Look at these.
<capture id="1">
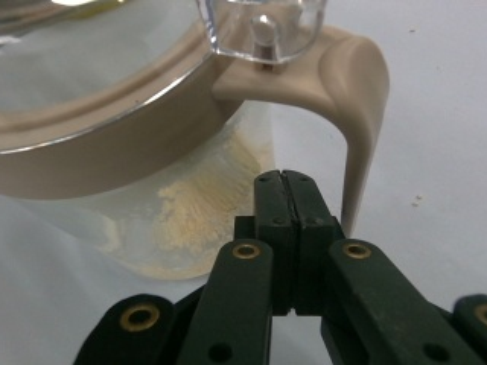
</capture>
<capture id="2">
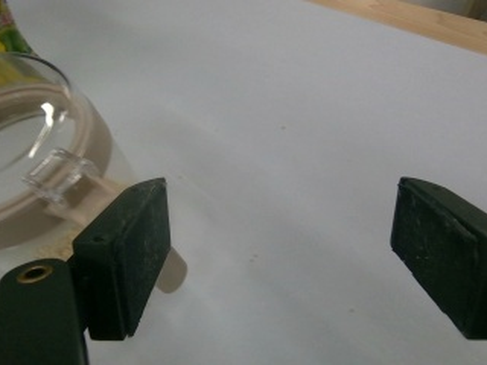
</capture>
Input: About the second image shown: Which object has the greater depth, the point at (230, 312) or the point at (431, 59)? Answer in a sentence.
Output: Ranking the point at (230, 312) and the point at (431, 59) by depth, the farther comes out as the point at (431, 59).
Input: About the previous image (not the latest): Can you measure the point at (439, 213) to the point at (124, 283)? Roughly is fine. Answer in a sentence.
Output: The Euclidean distance from the point at (439, 213) to the point at (124, 283) measures 13 centimetres.
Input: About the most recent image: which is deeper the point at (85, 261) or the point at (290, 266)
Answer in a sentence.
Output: Given the point at (85, 261) and the point at (290, 266), the farther one from the lens is the point at (290, 266).
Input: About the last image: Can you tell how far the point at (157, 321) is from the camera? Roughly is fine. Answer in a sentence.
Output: The distance from the camera to the point at (157, 321) is 18 centimetres.
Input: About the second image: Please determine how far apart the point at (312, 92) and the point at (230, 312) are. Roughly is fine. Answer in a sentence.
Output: The point at (312, 92) and the point at (230, 312) are 18 centimetres apart.
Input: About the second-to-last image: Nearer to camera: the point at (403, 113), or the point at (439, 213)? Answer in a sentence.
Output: The nearer to the camera, of the point at (403, 113) and the point at (439, 213), is the point at (439, 213).
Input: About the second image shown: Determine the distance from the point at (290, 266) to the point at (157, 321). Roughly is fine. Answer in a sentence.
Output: In the real scene, the point at (290, 266) and the point at (157, 321) are separated by 8 centimetres, point to point.
